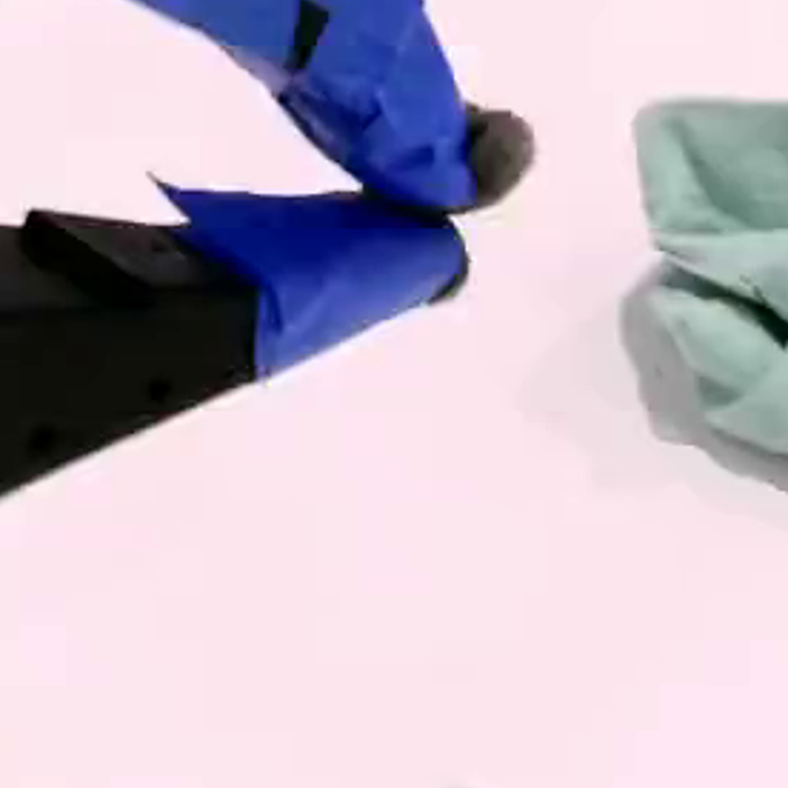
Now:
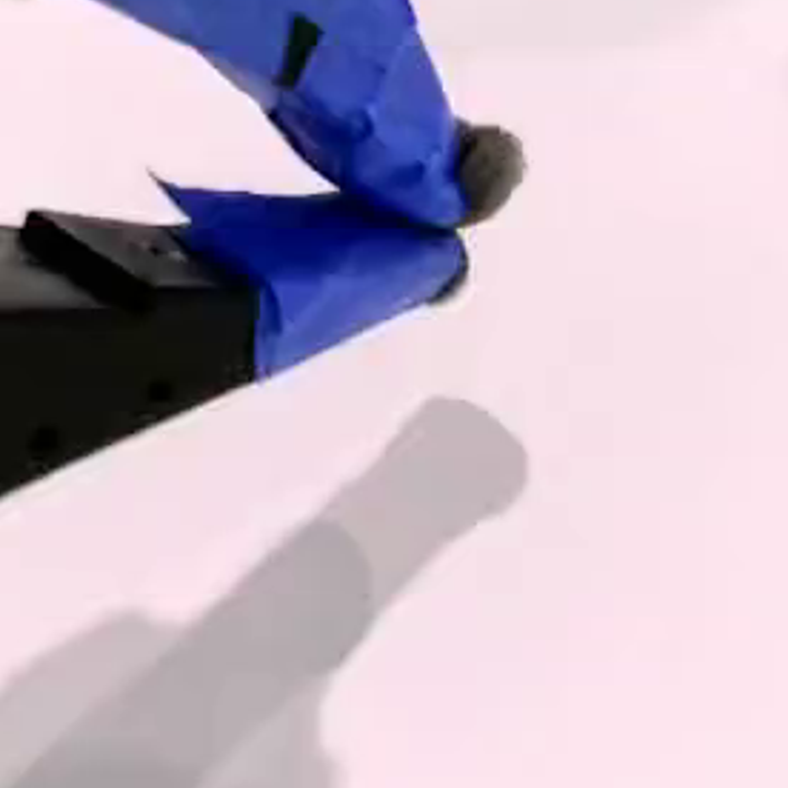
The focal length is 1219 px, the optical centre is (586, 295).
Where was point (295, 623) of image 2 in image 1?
out of view
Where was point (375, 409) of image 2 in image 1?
out of view
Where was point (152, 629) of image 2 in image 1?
out of view
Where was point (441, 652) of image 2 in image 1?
out of view
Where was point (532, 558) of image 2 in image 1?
out of view
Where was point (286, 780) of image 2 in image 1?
out of view
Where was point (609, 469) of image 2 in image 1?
out of view
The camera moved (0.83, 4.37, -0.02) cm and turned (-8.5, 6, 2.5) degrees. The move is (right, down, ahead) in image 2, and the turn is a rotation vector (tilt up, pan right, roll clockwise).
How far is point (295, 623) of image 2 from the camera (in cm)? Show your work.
Match in image 1: out of view, so can't triangulate
Depth ~ 14.7 cm
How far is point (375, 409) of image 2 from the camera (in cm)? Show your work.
Match in image 1: out of view, so can't triangulate
Depth ~ 16.9 cm
